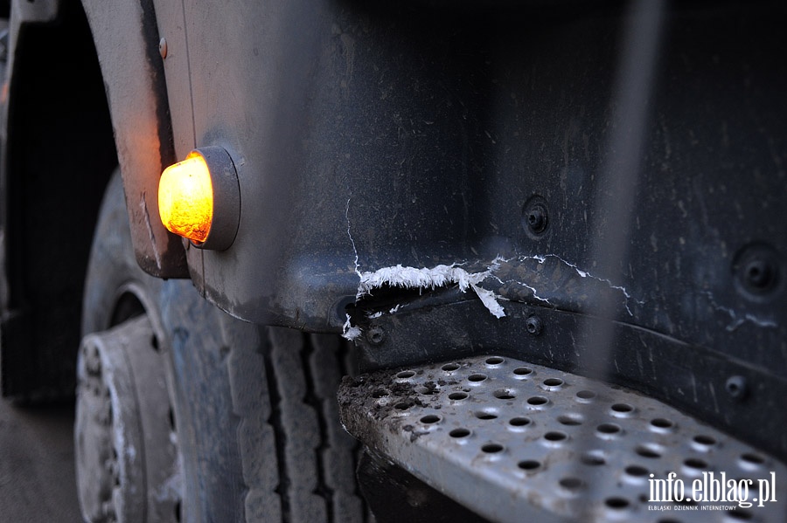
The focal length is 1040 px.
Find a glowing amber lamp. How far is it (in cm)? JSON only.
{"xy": [187, 198], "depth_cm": 100.4}
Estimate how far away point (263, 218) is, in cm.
98.3
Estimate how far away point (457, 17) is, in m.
0.99
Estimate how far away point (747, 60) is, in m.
0.82
